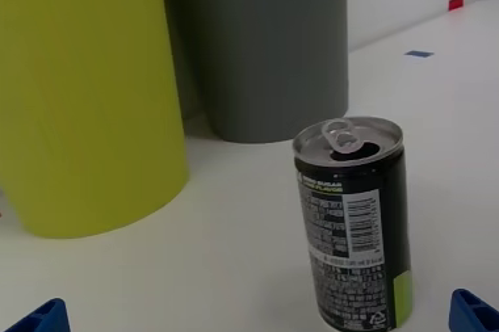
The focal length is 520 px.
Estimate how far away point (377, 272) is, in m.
0.247
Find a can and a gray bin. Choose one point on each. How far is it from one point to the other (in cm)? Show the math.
Can: pixel (353, 202), depth ≈ 22.9 cm
Gray bin: pixel (259, 4), depth ≈ 44.7 cm
Difference in the image plane ≈ 16.1 cm
Depth difference = 44.7 − 22.9 = 21.8 cm
Distance = √(difference in the image plane² + depth difference²) = √(16.1² + 21.8²) = 27.1 cm
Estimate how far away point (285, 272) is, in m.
0.328
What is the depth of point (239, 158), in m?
0.499
